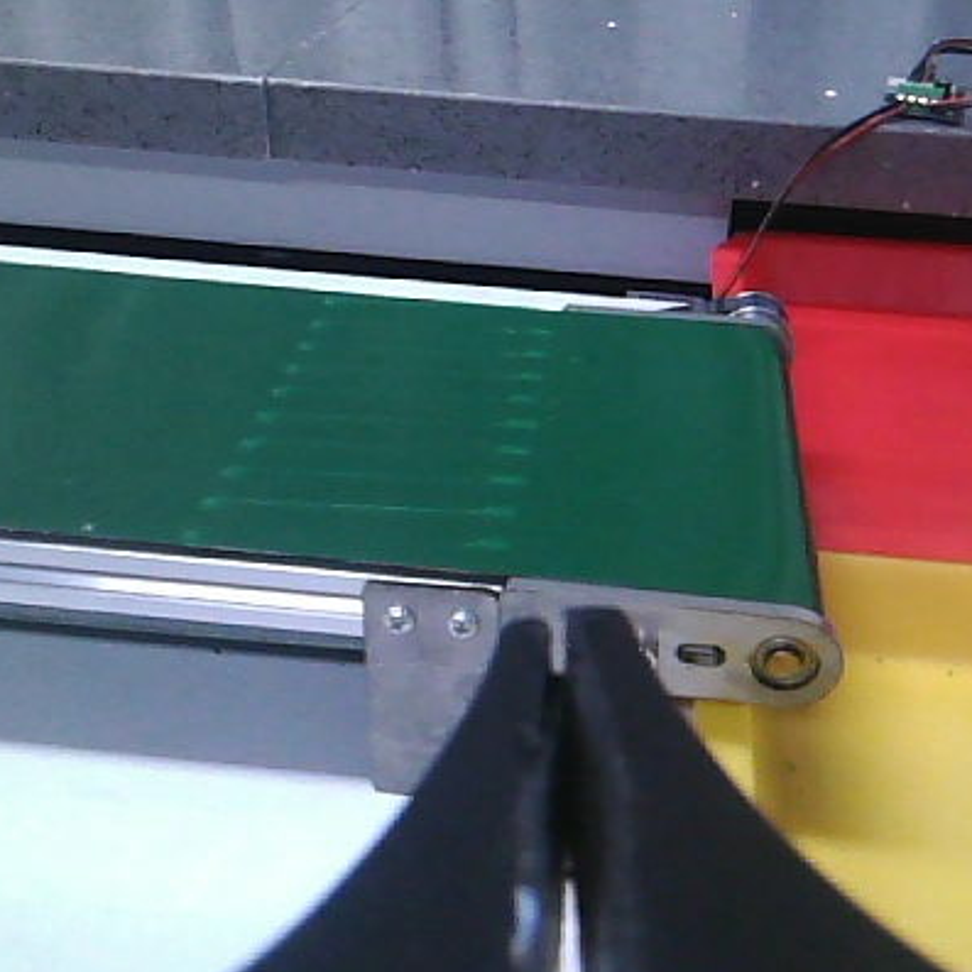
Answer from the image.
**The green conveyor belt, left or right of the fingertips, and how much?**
Right: 0.8 cm.

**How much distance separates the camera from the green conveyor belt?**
Around 34.4 cm.

